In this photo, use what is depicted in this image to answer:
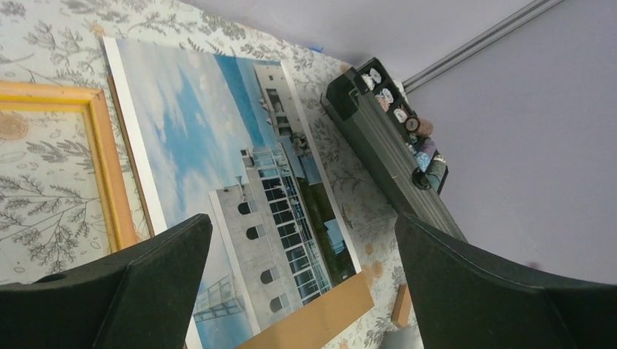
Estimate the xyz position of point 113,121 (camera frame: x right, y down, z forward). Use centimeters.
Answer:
(-22.3, -6.0, 36.2)

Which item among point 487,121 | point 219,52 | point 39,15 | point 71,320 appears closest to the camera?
point 71,320

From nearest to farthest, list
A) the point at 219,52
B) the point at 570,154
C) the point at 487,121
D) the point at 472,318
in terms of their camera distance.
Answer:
the point at 472,318 → the point at 219,52 → the point at 570,154 → the point at 487,121

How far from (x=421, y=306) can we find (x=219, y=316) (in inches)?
12.02

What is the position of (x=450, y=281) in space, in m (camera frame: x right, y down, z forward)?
(0.042, 0.032, 0.093)

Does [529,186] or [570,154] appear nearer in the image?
[570,154]

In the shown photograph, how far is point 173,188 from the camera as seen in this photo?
37.8 centimetres

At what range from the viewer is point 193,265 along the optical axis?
12.4 centimetres

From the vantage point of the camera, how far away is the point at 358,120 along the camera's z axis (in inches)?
15.66

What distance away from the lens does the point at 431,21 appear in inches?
27.07

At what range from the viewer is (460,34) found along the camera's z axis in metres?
0.77

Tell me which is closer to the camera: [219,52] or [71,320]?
[71,320]

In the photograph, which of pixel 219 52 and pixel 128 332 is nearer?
pixel 128 332

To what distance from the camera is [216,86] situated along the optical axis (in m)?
0.47

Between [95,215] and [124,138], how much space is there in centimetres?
9.4

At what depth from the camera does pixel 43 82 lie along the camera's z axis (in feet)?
1.07

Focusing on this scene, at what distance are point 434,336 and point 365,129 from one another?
31.5 cm

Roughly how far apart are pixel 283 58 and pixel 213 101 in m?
0.20

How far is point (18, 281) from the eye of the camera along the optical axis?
0.873 ft

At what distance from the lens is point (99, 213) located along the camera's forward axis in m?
0.32

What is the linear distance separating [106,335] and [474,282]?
0.09m

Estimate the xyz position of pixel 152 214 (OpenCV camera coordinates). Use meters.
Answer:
(-0.173, 0.044, 0.352)

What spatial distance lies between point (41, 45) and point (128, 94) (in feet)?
0.30
